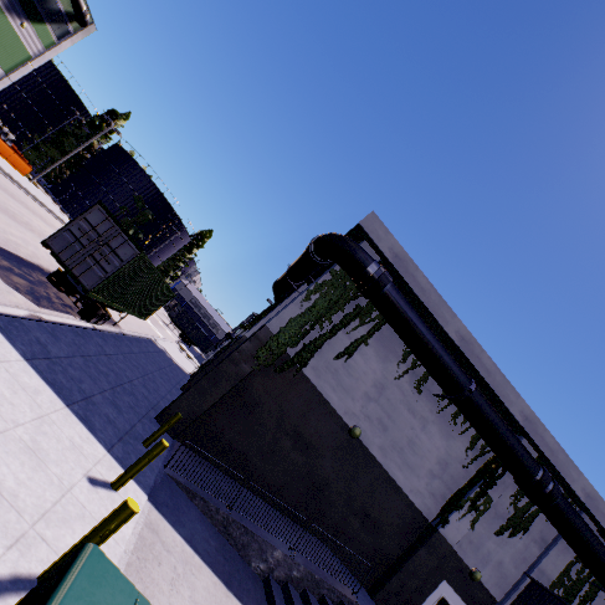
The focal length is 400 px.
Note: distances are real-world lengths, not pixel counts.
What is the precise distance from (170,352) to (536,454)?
27.5m

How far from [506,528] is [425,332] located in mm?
8643

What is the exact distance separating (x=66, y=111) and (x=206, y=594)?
71.4m

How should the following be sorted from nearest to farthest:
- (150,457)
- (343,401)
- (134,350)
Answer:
(150,457), (343,401), (134,350)

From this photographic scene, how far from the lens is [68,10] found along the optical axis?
37.9 metres

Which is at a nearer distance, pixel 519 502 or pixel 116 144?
pixel 519 502

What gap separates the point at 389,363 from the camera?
610 inches

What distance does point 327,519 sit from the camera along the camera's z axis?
14268mm

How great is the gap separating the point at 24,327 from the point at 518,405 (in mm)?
16444

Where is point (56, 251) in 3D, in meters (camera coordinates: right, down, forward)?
(-8.17, -1.65, 12.96)

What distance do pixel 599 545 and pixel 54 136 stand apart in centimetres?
7535

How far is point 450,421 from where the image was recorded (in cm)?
1578

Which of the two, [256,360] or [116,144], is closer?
[256,360]

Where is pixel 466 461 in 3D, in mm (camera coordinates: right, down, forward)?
(6490, 6367, 15730)

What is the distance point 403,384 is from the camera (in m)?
15.5

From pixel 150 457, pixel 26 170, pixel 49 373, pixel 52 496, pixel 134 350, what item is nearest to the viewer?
pixel 52 496

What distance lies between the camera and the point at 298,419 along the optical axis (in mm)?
14479

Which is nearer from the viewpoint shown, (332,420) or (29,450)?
(29,450)

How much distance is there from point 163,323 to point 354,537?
5013 cm

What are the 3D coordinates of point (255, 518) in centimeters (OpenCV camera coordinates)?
(-132, 604, 1066)

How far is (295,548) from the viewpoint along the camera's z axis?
11438 mm

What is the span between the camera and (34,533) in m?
4.42

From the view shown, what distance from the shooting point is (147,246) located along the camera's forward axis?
200ft
